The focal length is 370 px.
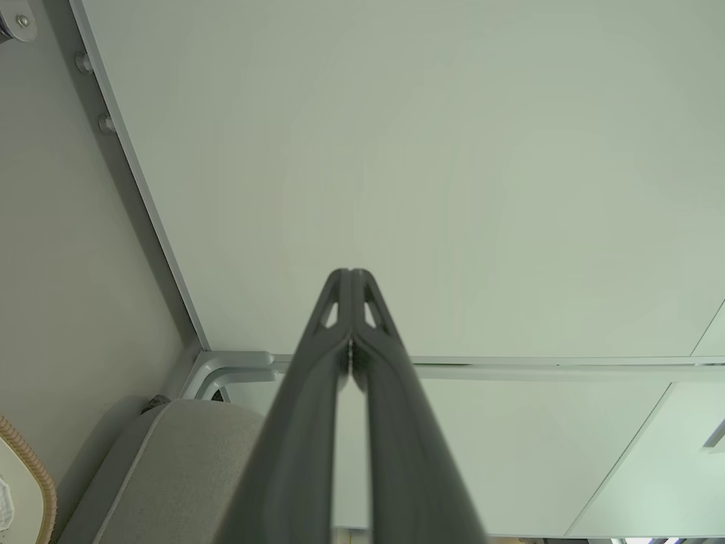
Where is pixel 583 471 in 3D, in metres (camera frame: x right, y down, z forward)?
(0.636, 0.576, 1.093)

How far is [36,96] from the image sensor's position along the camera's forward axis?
464 millimetres

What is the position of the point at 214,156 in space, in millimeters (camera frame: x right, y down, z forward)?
(-239, -186, 577)

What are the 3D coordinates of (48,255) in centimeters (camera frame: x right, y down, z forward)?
(-45.2, -2.3, 49.3)

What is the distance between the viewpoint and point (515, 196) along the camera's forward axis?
604 millimetres

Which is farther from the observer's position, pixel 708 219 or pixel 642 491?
pixel 642 491

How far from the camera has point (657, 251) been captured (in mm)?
646

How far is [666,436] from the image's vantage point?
0.958 meters

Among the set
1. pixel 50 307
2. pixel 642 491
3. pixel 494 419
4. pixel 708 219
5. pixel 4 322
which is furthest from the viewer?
pixel 642 491

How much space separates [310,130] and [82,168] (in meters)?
0.374

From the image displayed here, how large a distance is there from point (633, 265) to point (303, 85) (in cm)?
63.3

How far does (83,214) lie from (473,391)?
874 mm

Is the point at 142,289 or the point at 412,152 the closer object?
the point at 412,152

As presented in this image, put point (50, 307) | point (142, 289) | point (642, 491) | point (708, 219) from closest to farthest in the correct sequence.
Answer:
point (50, 307) → point (708, 219) → point (142, 289) → point (642, 491)

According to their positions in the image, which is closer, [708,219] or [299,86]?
[299,86]

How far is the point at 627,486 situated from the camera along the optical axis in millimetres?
1117

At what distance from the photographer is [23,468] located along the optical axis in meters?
0.322

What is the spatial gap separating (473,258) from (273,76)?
0.449 metres

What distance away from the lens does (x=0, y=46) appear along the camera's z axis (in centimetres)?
40.6

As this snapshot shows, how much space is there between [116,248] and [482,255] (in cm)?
66.3

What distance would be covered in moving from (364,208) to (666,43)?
455 mm

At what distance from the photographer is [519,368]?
0.854 metres

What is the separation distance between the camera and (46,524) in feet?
1.142
